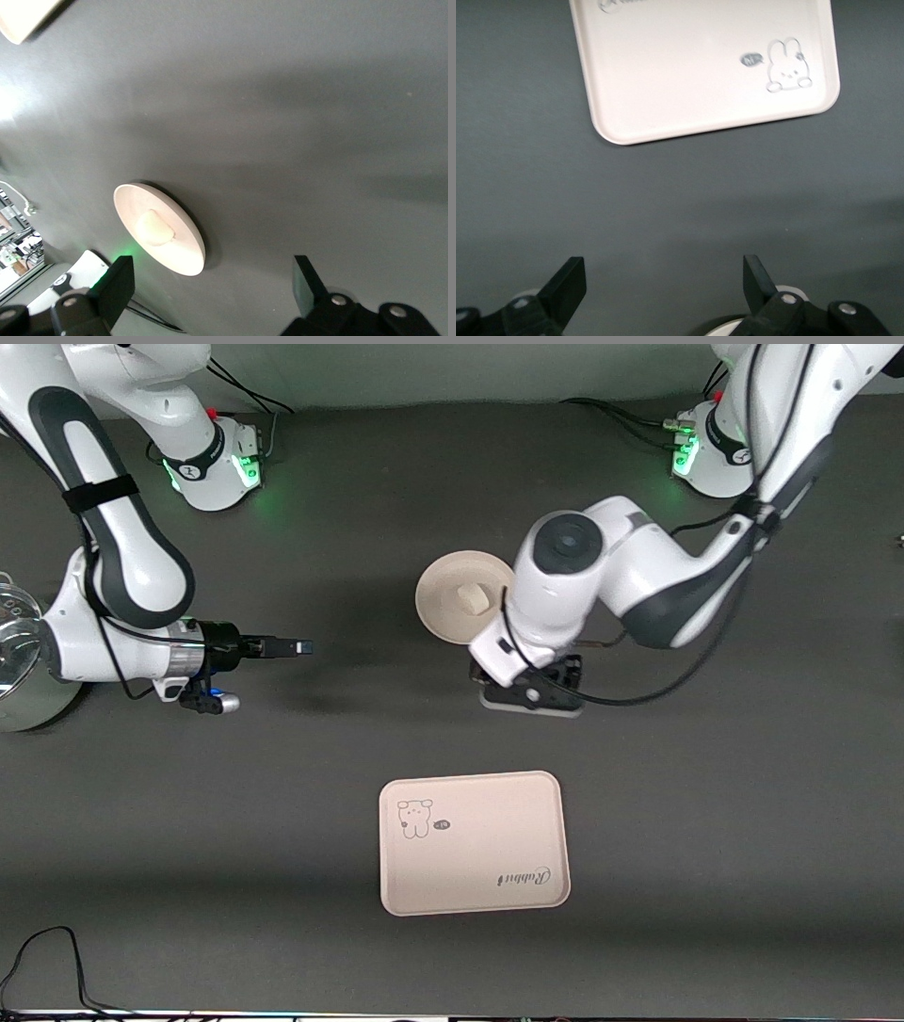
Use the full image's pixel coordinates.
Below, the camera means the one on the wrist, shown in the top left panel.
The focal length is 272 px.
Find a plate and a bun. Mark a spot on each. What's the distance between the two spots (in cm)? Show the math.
Plate: at (184, 247), depth ≈ 47.3 cm
Bun: at (155, 228), depth ≈ 44.6 cm
Offset across the image ≈ 5.9 cm
Depth offset = 47.3 - 44.6 = 2.7 cm
Total distance = √(offset across the image² + depth offset²) = √(5.9² + 2.7²) = 6.5 cm
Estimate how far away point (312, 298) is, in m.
0.113
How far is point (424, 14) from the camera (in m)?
0.153
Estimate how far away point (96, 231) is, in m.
0.746
